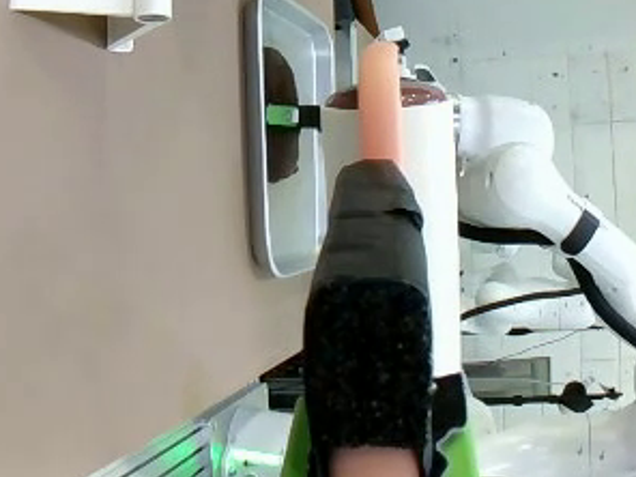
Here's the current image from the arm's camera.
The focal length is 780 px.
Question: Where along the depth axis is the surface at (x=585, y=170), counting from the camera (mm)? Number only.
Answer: 3613

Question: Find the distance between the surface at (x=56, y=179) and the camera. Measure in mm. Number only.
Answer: 536

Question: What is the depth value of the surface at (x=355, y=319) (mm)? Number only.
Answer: 100

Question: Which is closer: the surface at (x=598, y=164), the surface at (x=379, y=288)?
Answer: surface at (x=379, y=288)

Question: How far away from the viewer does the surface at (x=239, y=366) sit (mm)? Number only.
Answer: 857

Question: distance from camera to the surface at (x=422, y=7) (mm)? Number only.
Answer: 3819

